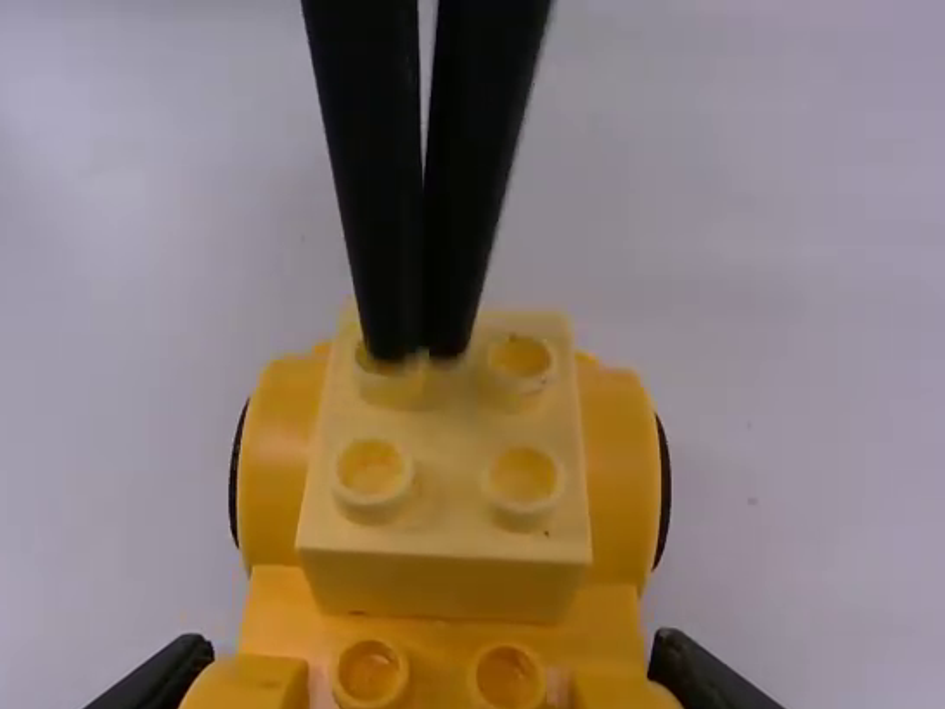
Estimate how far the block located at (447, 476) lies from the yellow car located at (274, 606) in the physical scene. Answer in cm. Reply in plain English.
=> The direct distance between the yellow car located at (274, 606) and the block located at (447, 476) works out to 3.1 centimetres.
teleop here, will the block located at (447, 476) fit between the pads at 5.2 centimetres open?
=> yes
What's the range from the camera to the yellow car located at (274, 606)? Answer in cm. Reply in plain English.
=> The depth of the yellow car located at (274, 606) is 8.8 centimetres.
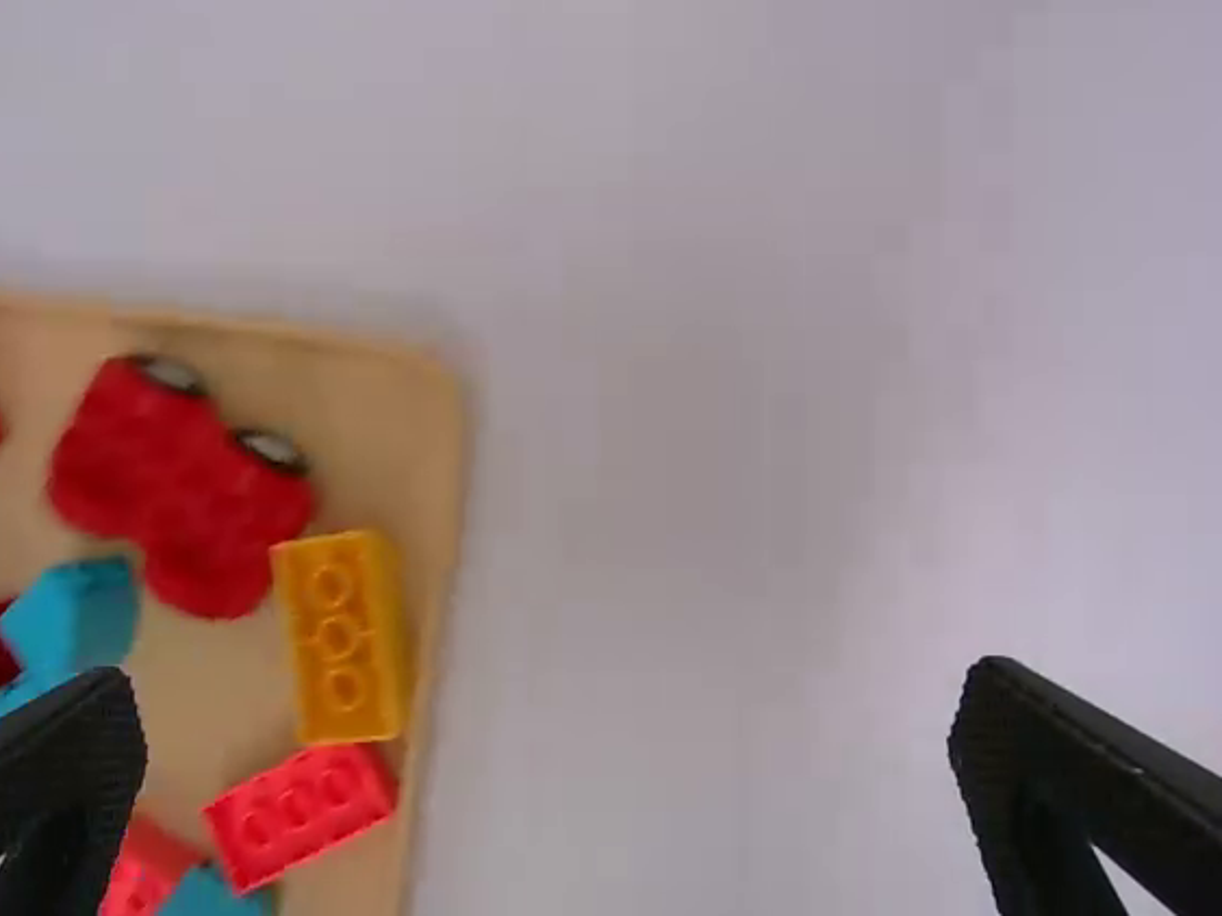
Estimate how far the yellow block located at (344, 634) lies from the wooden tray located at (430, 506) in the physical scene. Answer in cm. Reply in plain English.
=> The direct distance between the wooden tray located at (430, 506) and the yellow block located at (344, 634) works out to 4.9 centimetres.
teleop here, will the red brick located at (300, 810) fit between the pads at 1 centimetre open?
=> no
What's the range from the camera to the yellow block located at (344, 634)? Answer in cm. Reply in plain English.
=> The depth of the yellow block located at (344, 634) is 26.8 centimetres.
